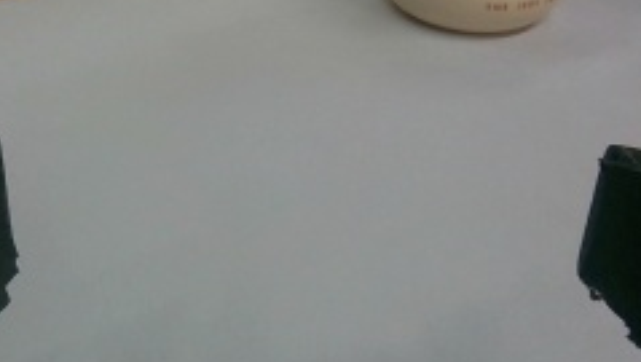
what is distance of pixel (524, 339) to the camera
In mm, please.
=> The camera is 199 millimeters from pixel (524, 339).
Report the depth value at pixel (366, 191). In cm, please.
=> About 24.2 centimeters from the camera.
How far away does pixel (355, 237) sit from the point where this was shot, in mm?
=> I'd say 224 millimeters.
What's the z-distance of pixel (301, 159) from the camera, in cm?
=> 25.4 centimeters or so.
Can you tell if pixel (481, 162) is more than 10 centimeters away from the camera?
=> yes
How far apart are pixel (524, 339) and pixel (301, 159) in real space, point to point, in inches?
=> Close to 4.3 inches.
